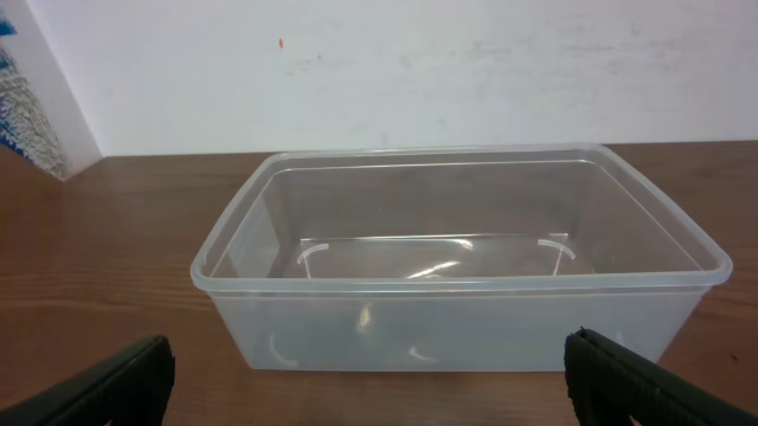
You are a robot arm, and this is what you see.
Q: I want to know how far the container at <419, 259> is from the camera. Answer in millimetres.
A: 385
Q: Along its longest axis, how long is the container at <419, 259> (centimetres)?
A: 31.3
